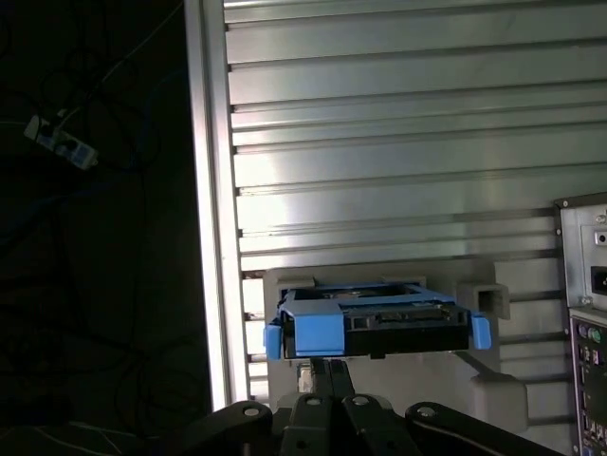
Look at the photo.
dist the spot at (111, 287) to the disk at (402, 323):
1.172m
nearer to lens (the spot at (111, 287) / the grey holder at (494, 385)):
the grey holder at (494, 385)
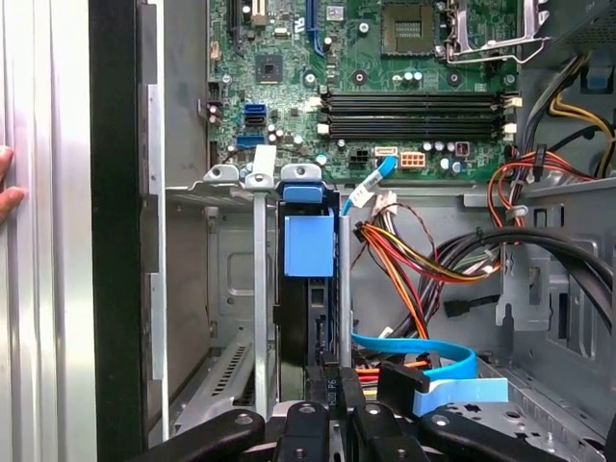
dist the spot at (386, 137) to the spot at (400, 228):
0.075m
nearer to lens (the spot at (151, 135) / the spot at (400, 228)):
the spot at (151, 135)
